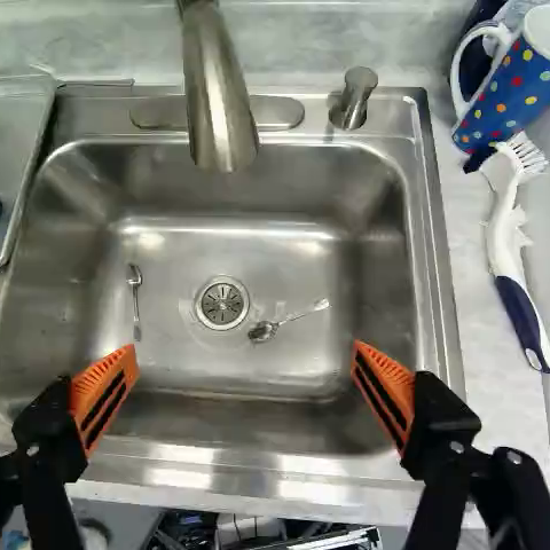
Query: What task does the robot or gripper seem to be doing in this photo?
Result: Clearing utensils from a sink
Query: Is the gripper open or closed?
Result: The gripper is open, with its two orange fingers spread wide apart.
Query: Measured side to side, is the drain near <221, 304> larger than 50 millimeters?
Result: Yes.
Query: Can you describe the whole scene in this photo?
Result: A gripper with orange fingers is held over a stainless steel kitchen sink that has a couple of small metal utensils lying near the drain. A metal faucet hangs over the basin from the back. On the counter to the right are a blue mug with colorful dots and a white and dark blue scrub brush.
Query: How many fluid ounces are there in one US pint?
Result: There are 16 US fluid ounces in one US pint.
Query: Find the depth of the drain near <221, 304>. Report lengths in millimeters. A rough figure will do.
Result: About 576 millimeters.
